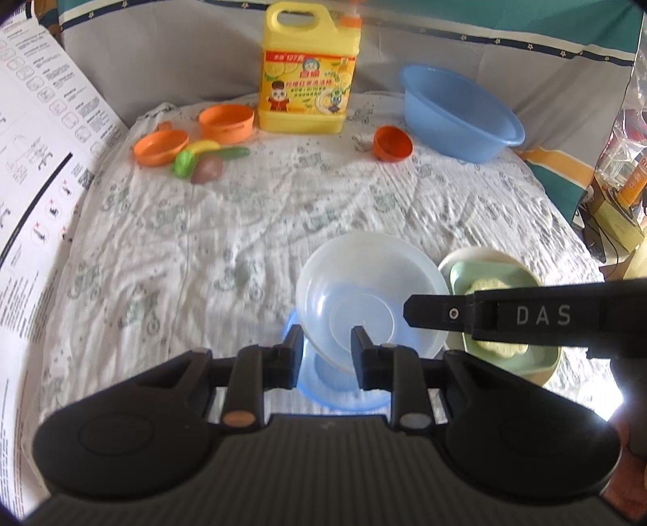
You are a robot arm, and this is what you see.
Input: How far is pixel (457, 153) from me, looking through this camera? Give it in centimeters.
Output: ~48.9 centimetres
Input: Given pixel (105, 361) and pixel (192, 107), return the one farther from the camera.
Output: pixel (192, 107)
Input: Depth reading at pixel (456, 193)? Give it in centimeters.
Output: ~44.3 centimetres
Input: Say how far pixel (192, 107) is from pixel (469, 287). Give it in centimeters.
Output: ~57.3 centimetres
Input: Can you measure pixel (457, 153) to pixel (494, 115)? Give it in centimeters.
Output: ~18.8 centimetres
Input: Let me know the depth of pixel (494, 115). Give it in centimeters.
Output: ~53.5 centimetres
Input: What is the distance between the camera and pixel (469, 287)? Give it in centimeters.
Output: ~31.6 centimetres
